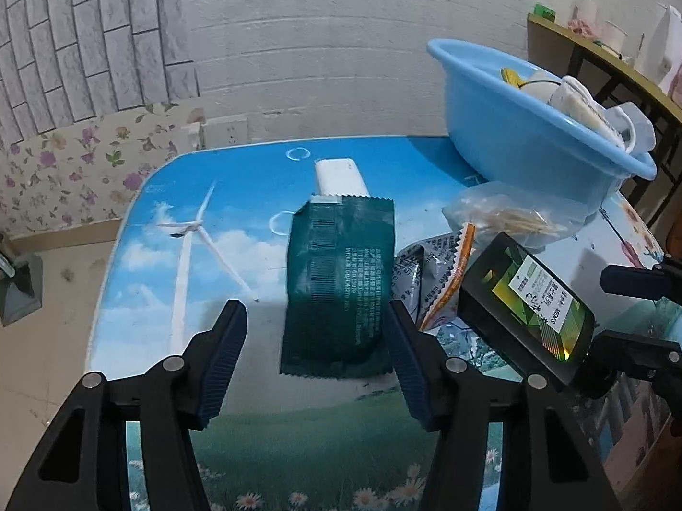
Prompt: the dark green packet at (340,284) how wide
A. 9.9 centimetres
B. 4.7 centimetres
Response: B.

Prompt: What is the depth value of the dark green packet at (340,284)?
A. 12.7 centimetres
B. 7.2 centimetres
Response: A.

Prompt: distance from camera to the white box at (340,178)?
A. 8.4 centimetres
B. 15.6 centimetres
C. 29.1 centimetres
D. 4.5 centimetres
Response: B.

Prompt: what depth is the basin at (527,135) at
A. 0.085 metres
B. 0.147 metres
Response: B.

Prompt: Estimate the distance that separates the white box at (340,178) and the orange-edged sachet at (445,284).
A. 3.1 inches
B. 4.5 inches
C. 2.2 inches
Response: A.

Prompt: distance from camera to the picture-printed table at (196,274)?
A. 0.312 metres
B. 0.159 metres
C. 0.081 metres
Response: B.

